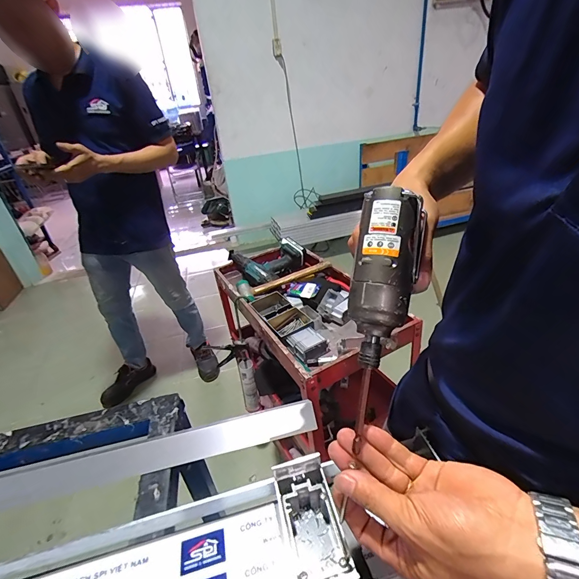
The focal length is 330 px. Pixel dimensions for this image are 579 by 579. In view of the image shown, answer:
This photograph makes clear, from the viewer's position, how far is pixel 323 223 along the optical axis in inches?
95.53

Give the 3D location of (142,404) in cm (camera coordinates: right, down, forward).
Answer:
(-25.0, 19.5, 56.0)

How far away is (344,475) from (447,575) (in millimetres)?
84

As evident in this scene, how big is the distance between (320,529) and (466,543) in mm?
182

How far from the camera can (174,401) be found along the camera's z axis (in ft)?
1.854

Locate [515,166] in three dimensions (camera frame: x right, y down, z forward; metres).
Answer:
(0.151, -0.082, 0.218)

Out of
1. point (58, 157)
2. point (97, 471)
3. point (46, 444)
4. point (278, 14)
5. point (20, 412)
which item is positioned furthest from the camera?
point (278, 14)

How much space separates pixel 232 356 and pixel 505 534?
0.972 metres

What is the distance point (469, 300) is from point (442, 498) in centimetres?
16.2

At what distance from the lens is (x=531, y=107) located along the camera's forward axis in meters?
0.204

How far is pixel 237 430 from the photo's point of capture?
1.604 ft

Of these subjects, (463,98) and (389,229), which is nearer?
(389,229)

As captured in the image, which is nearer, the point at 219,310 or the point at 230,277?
the point at 230,277

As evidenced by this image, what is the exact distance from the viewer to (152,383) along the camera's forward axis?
166.3cm

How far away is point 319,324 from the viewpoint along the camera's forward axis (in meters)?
0.936

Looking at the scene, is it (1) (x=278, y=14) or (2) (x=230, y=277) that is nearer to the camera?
(2) (x=230, y=277)

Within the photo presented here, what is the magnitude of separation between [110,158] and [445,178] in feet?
3.461

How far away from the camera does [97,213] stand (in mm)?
1081

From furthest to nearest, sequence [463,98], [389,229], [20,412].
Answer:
[20,412] → [463,98] → [389,229]

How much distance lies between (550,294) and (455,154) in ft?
0.706

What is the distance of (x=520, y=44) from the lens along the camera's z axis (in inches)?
8.17

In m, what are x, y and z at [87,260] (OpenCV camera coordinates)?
(-0.757, -0.109, 1.221)

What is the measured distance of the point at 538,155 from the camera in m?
0.201
